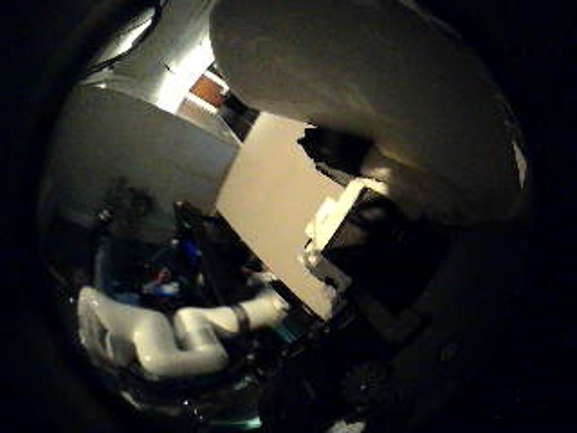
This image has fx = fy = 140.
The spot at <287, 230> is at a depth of 42.6 centimetres.
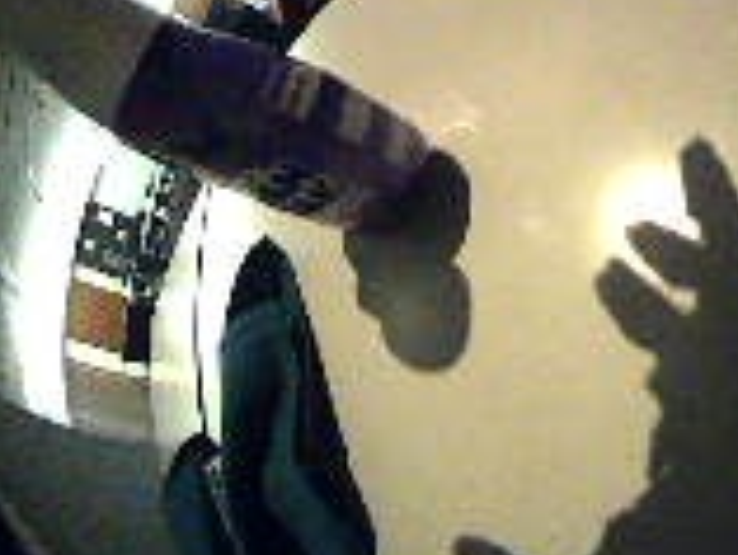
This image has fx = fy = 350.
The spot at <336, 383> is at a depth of 23.6 centimetres.
